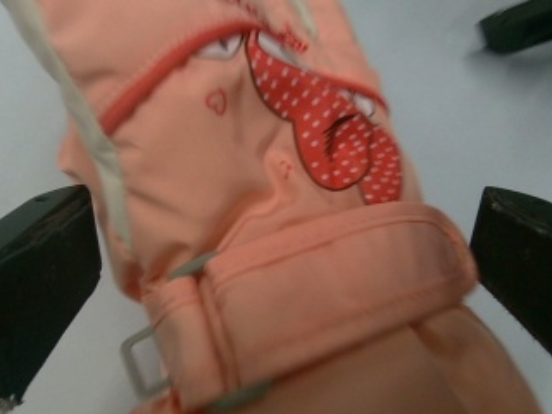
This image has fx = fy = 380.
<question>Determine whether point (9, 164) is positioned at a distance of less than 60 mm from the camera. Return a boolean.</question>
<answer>False</answer>
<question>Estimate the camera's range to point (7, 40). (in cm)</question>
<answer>17.6 cm, roughly.</answer>
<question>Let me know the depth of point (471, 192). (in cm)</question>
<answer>About 17.7 cm.</answer>
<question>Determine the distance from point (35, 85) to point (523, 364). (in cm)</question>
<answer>approx 24.8 cm</answer>
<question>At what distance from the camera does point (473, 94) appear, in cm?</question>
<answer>Approximately 19.2 cm.</answer>
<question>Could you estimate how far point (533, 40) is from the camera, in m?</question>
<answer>Around 0.179 m.</answer>
